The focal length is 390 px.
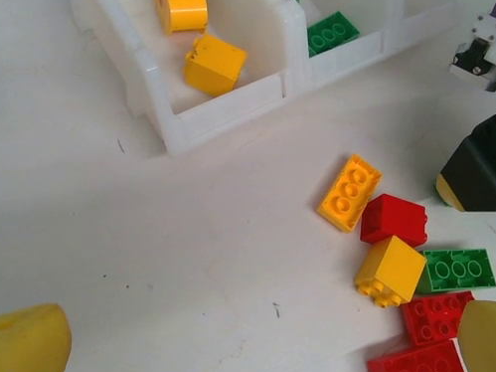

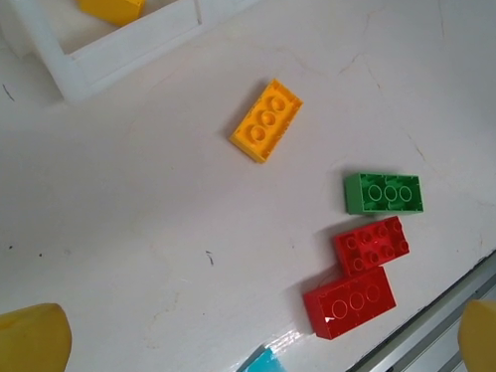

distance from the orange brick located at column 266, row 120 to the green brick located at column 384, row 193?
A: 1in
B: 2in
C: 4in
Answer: C
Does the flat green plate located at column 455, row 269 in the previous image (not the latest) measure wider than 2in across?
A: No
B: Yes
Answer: A
